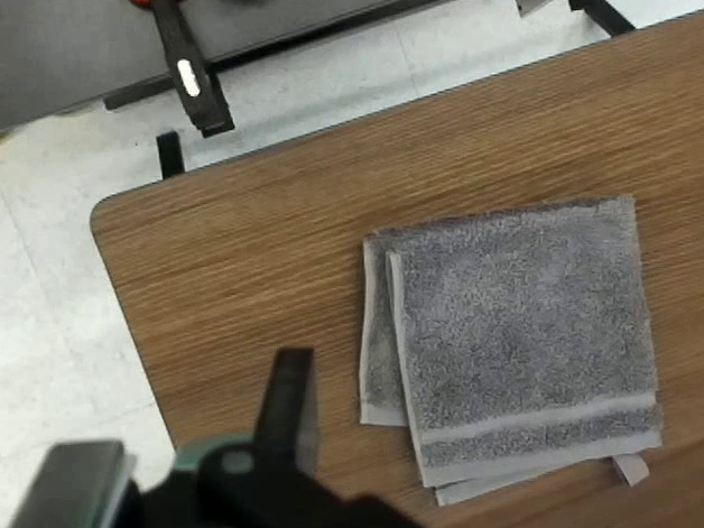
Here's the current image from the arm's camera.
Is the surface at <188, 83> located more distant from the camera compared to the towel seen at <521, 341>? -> No.
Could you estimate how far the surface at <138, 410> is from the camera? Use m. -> Roughly 1.249 m.
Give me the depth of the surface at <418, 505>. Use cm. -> Roughly 57.6 cm.
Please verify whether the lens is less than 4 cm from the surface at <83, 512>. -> No.
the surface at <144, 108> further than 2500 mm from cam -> No.
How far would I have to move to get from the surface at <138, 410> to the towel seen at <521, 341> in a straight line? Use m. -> Roughly 0.835 m.
